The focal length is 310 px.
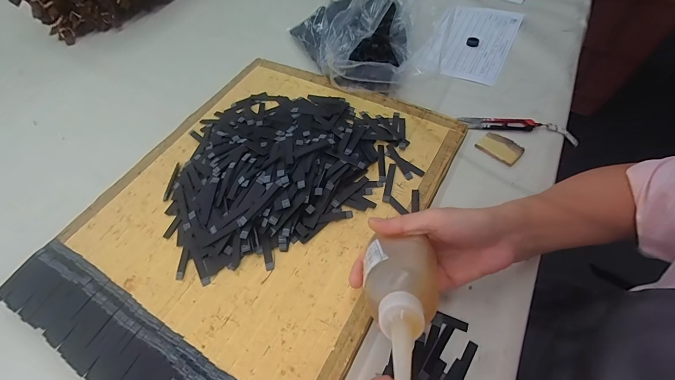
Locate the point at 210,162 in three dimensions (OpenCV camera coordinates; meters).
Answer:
(-0.169, -0.036, 0.413)

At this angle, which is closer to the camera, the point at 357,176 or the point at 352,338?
the point at 352,338

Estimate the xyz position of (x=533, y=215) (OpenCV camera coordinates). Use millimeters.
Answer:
(189, 25, 299)

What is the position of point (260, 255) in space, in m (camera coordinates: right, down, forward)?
(-0.089, 0.075, 0.356)

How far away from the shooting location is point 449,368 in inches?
11.64

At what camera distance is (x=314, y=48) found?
0.543 meters

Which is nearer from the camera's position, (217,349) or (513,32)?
(217,349)

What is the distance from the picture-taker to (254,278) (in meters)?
0.344

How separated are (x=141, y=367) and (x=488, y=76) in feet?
2.062

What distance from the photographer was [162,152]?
45.7 cm

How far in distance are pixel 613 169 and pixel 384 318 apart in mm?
352

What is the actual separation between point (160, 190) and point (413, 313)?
36.9 centimetres

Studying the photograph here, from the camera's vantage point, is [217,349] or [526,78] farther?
[526,78]

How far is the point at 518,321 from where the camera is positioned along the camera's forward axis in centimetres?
31.0

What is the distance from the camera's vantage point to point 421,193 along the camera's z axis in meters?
0.388

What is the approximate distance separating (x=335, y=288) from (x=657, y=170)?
36.3cm

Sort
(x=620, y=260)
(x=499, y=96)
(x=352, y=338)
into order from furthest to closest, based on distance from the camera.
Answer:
(x=499, y=96) → (x=620, y=260) → (x=352, y=338)

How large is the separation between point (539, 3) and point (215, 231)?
2.403 feet

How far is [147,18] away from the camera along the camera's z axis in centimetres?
69.0

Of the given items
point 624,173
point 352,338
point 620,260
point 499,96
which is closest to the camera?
point 352,338

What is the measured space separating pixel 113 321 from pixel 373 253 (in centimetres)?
28.7

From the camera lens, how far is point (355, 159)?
402mm

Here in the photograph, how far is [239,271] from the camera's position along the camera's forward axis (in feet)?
1.146
